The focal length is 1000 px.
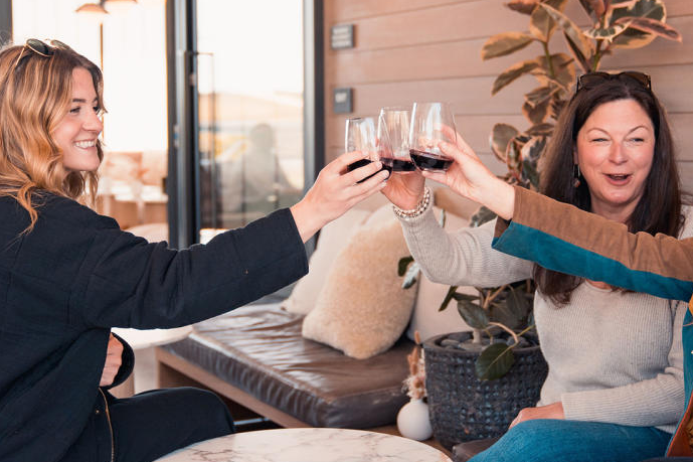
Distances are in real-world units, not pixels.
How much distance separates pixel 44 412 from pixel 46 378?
0.17 ft

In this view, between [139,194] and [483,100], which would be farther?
[139,194]

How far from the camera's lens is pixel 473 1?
3.32 metres

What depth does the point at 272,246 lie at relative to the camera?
1585 millimetres

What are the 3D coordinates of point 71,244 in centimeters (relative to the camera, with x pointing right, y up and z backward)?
(-43, -2, -159)

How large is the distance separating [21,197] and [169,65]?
10.6 ft

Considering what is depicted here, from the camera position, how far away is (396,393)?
2.71 m

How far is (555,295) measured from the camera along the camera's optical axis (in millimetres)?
1942

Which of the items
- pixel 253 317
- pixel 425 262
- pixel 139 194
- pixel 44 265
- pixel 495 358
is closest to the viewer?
pixel 44 265

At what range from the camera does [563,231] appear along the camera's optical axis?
1658 mm

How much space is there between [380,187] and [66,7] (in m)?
8.51

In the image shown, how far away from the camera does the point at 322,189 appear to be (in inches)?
62.4

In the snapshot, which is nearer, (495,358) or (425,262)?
(425,262)

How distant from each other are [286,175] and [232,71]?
0.56m

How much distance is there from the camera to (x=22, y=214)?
1.62 m

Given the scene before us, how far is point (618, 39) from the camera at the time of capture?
239 cm

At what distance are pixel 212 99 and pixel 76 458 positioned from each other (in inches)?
122

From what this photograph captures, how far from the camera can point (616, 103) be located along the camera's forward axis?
194 cm

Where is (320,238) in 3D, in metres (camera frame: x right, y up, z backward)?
(-0.10, -0.03, -3.92)

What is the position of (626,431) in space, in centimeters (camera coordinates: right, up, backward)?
(50, -36, -177)

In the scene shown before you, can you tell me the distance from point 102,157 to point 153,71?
835 cm

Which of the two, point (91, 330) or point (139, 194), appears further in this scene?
point (139, 194)

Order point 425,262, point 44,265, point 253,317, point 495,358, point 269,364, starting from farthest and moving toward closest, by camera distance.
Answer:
point 253,317, point 269,364, point 495,358, point 425,262, point 44,265
